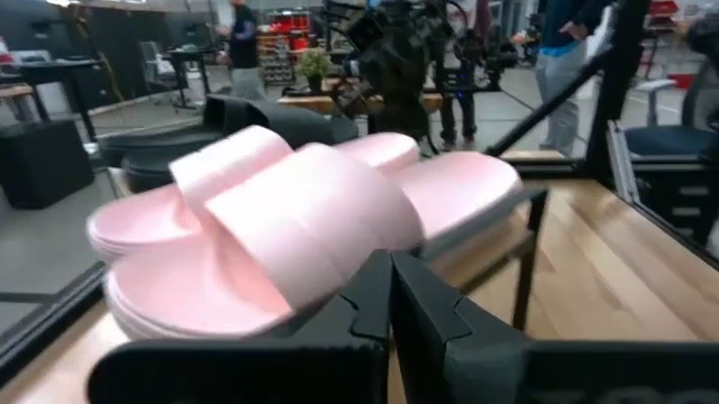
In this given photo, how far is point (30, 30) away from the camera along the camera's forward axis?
340.3cm

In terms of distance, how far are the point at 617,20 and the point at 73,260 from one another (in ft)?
9.02

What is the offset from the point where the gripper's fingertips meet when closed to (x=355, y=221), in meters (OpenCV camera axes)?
(-0.013, -0.012, 0.050)

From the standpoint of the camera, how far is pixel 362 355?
34mm

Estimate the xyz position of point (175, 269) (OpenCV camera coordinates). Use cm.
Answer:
(-9.3, 3.2, 18.0)

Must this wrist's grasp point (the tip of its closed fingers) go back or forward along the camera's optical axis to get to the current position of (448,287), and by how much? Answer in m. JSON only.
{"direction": "back", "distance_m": 0.031}

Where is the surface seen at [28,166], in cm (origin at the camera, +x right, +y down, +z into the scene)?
(-256.8, -29.7, 276.9)

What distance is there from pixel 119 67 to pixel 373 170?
519.2cm

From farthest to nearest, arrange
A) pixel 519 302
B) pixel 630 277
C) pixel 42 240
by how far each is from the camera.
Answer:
1. pixel 42 240
2. pixel 630 277
3. pixel 519 302

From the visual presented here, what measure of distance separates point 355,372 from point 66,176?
4010 millimetres

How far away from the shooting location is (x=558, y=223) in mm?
544

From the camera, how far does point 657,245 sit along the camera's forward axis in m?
0.48

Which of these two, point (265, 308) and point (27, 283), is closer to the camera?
point (265, 308)

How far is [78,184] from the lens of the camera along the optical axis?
321.8 cm

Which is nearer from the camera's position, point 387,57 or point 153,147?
point 153,147

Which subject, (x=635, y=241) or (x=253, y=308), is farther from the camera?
(x=635, y=241)

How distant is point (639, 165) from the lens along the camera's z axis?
2.279 ft

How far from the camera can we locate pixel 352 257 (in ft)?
0.50

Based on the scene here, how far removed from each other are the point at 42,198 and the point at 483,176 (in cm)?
372.6

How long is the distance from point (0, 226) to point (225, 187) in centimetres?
352.8

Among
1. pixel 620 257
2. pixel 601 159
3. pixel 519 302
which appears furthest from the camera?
pixel 601 159

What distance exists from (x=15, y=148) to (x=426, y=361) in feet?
12.23

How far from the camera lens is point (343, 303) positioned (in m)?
0.07

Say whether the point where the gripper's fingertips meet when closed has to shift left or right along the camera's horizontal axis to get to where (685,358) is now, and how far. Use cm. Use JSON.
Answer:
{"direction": "right", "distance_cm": 2.1}

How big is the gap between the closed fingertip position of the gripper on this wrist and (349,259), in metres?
0.05

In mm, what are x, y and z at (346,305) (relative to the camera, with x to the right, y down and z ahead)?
(-3, 19, 68)

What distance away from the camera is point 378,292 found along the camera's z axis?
75 mm
